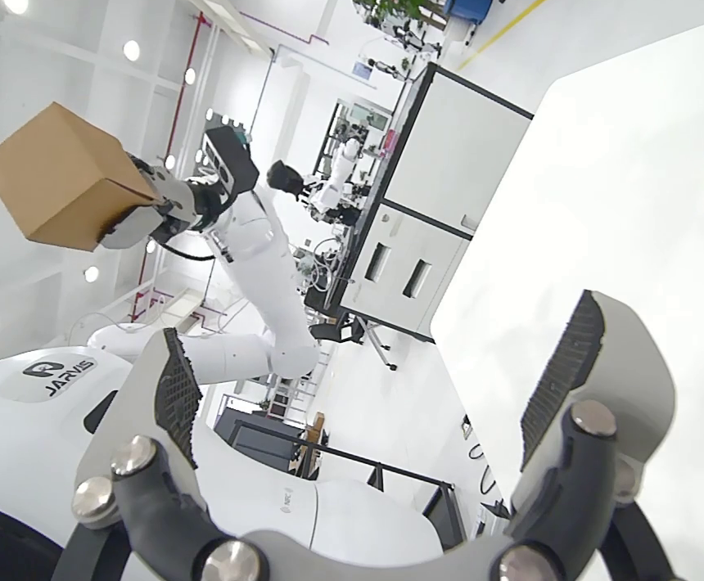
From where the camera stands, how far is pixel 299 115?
623.6cm

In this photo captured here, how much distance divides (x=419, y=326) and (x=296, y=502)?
2.807 ft

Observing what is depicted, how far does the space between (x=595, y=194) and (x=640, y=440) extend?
533 mm

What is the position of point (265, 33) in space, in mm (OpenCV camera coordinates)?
(-1309, -3806, 5966)

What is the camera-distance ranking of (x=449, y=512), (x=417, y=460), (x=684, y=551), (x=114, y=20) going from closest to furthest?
(x=684, y=551), (x=449, y=512), (x=417, y=460), (x=114, y=20)

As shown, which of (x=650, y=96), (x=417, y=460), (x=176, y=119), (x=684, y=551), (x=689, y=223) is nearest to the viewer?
(x=684, y=551)

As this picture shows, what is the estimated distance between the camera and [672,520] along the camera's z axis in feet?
0.836

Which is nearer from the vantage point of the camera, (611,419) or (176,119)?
(611,419)

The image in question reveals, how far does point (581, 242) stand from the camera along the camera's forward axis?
0.495m

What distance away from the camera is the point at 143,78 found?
5.050 metres

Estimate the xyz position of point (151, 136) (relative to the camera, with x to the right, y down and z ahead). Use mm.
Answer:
(-2841, -2167, 5790)

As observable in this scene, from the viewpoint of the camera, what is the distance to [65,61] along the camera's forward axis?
3949mm

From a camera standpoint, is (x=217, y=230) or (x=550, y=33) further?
(x=550, y=33)

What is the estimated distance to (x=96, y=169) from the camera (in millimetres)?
316

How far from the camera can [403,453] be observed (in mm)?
2493

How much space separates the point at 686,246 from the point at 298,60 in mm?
6721

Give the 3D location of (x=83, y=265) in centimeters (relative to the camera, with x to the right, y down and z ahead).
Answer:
(-346.7, -31.6, 527.6)

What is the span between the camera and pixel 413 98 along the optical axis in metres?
1.036

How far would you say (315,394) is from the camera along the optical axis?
18.653 feet

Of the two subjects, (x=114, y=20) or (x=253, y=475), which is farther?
(x=114, y=20)

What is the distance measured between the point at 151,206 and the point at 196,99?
6.692m

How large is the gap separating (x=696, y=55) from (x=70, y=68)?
5.223 metres

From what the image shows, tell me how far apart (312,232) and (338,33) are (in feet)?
9.652
